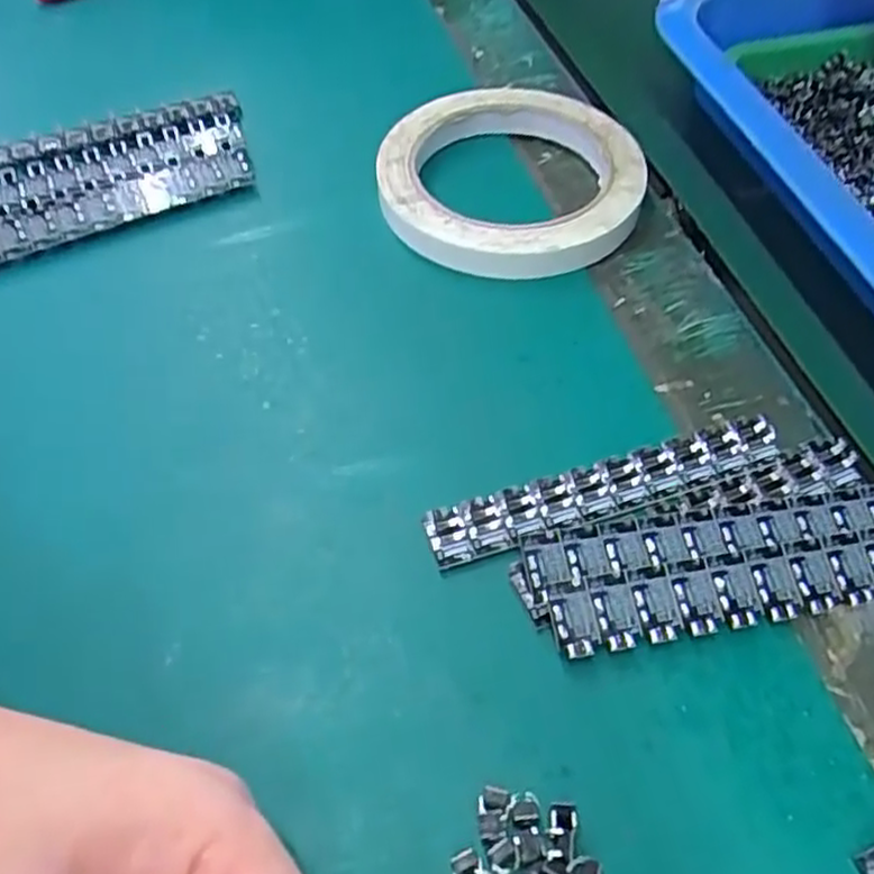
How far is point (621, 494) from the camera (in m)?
0.235
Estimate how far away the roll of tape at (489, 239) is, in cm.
31.9
